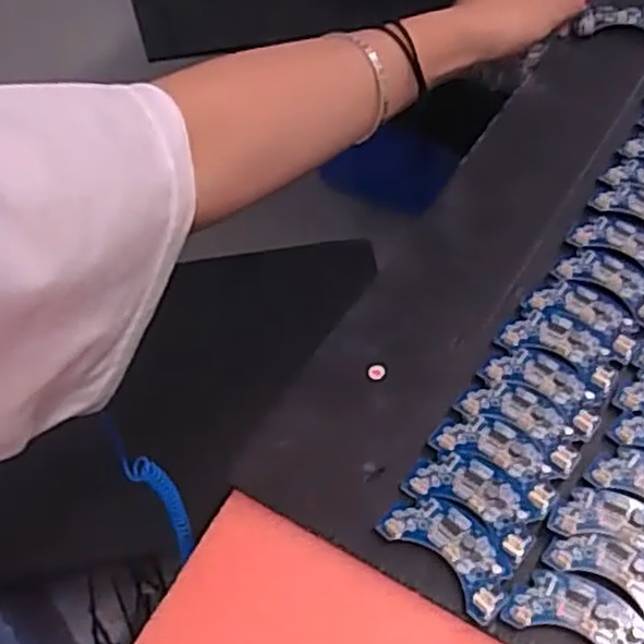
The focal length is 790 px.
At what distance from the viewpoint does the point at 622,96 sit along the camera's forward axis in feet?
1.709

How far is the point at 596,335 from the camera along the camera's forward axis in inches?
16.08

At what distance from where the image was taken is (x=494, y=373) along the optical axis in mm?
396

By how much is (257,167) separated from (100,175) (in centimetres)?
10.7

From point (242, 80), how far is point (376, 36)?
97mm

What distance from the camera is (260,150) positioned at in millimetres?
399

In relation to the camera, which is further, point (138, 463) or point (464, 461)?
point (138, 463)

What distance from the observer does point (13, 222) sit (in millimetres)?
274

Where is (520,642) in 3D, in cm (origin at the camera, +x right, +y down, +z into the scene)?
(8.7, 13.9, 32.8)

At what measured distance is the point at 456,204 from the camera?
48.2cm

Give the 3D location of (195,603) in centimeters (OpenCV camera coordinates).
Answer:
(-5.5, 12.6, 35.3)

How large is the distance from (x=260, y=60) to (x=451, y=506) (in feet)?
0.789

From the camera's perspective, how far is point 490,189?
0.488m

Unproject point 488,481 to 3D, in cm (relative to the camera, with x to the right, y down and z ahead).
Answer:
(8.0, 7.5, 36.3)

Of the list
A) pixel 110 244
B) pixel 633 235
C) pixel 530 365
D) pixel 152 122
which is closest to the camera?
pixel 110 244

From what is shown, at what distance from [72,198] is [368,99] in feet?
0.650

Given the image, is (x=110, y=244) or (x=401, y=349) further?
(x=401, y=349)

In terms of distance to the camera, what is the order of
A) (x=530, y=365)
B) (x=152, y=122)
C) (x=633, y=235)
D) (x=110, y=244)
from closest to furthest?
(x=110, y=244)
(x=152, y=122)
(x=530, y=365)
(x=633, y=235)

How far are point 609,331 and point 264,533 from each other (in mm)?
208

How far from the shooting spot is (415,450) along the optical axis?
1.241 feet

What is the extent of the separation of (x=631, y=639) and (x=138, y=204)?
27.4 cm

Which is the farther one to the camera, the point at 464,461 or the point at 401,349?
the point at 401,349

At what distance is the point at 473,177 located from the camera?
1.619 feet
